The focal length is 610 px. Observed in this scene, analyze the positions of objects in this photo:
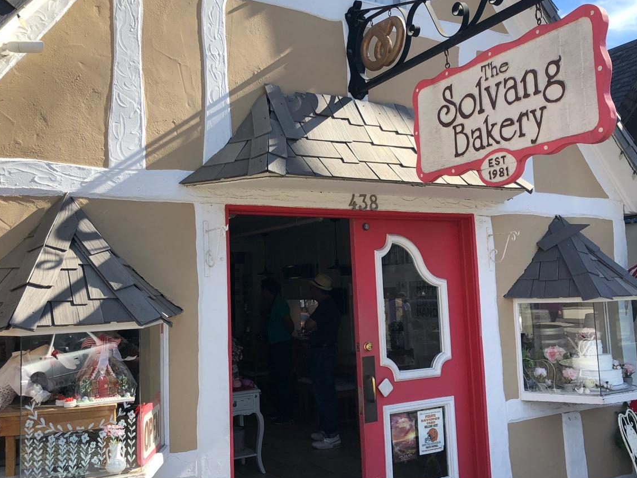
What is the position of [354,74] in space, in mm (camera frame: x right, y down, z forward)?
(289, -1323, 4902)

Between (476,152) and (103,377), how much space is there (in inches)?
102

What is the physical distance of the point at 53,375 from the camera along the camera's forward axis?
3370 mm

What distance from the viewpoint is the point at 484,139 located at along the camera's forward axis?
372 cm

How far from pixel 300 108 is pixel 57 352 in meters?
2.36

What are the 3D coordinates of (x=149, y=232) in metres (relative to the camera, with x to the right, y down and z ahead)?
(-1.12, -0.04, 4.00)

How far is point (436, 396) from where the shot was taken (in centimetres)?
521

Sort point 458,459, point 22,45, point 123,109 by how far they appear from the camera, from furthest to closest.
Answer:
point 458,459 > point 123,109 > point 22,45

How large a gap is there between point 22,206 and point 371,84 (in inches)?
105

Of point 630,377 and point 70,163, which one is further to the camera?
point 630,377

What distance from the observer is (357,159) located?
427cm

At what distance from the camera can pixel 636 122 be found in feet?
27.7

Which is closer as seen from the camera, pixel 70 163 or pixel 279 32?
pixel 70 163

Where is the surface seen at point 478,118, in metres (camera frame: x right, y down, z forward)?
(0.97, -0.74, 3.78)

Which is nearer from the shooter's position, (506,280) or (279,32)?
(279,32)

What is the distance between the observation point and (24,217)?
3621mm

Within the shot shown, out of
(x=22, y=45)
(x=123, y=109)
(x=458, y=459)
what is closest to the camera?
(x=22, y=45)

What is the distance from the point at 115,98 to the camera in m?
3.96

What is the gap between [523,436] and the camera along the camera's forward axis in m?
5.49

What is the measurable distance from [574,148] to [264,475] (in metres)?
4.49

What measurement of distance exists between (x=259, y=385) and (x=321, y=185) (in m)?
6.36

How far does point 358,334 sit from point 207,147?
1884 millimetres

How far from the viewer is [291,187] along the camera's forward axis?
439cm
